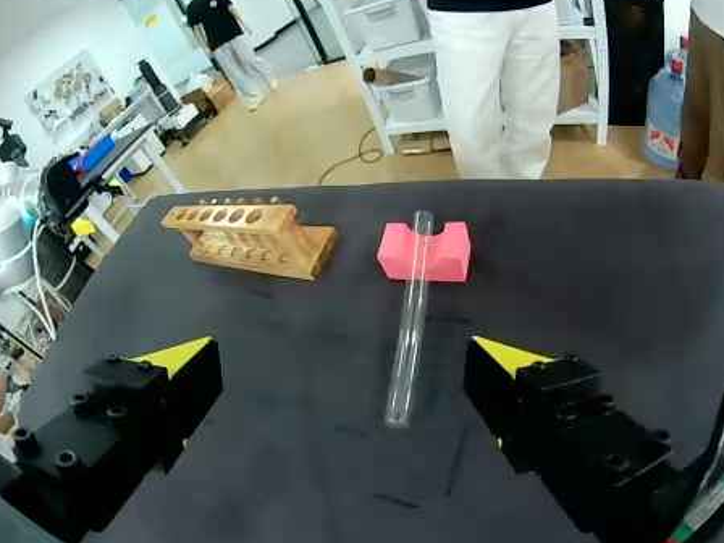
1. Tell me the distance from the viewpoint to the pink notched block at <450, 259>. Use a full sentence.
The pink notched block at <450, 259> has a depth from the camera of 29.1 cm.
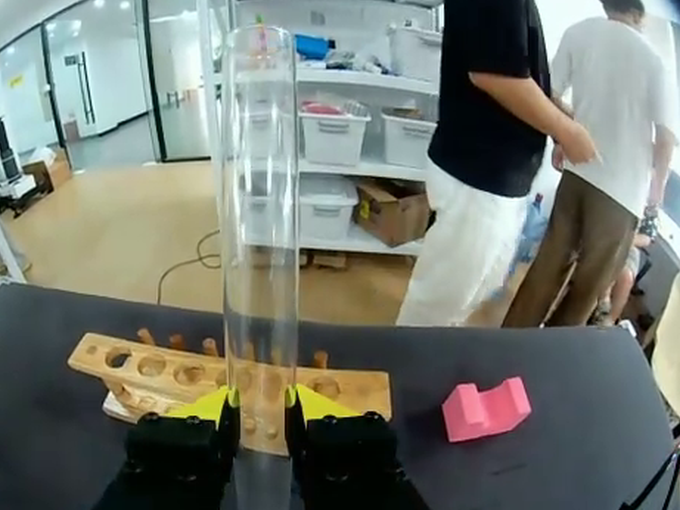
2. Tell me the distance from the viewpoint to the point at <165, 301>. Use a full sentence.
The point at <165, 301> has a depth from the camera of 134.4 cm.
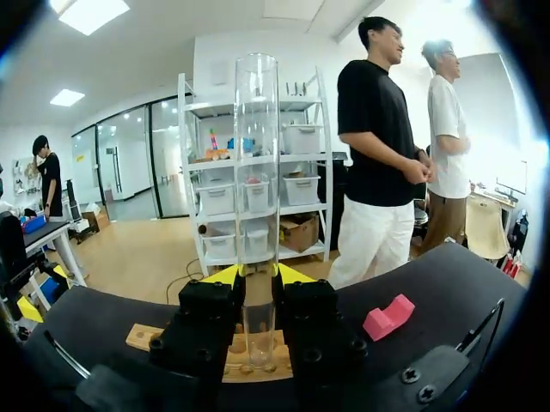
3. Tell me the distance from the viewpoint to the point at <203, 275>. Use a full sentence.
The point at <203, 275> has a depth from the camera of 150.6 cm.
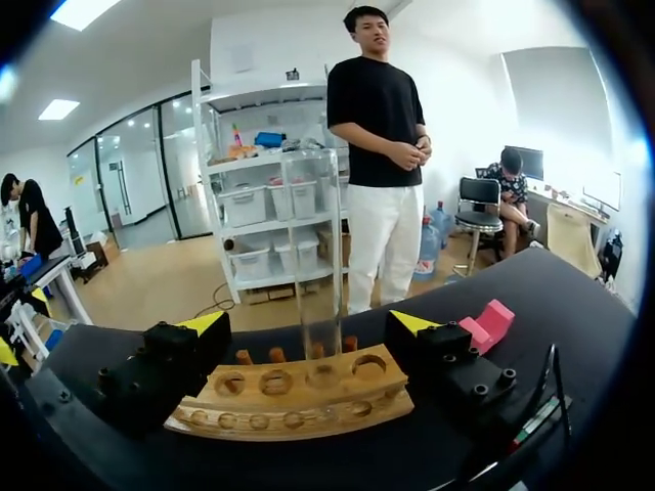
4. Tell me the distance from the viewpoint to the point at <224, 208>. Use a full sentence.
The point at <224, 208> has a depth from the camera of 124.4 cm.
